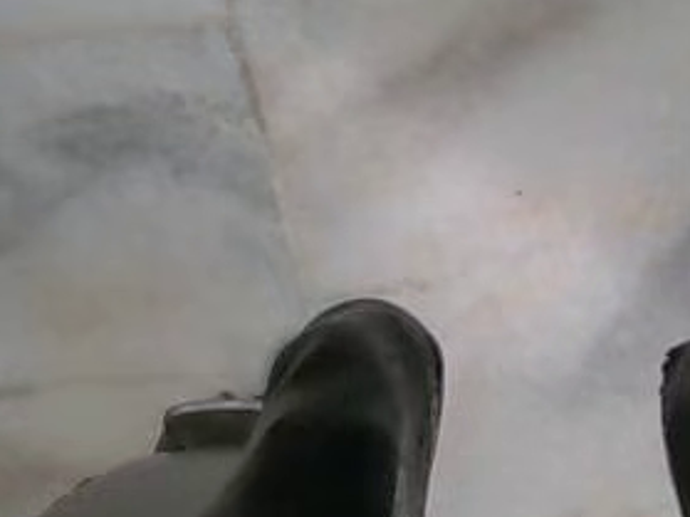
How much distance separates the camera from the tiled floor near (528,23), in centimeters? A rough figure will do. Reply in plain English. The tiled floor near (528,23) sits 62 centimeters from the camera.
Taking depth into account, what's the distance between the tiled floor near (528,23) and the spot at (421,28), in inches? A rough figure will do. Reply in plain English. In the real scene, the tiled floor near (528,23) and the spot at (421,28) are separated by 3 inches, point to point.
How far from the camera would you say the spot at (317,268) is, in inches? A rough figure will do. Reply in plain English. The spot at (317,268) has a depth from the camera of 24 inches.
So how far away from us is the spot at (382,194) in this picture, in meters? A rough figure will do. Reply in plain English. The spot at (382,194) sits 0.62 meters from the camera.
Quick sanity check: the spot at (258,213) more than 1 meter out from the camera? No
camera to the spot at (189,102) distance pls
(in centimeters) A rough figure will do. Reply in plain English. Measured from the camera, the spot at (189,102) is 63 centimeters away.
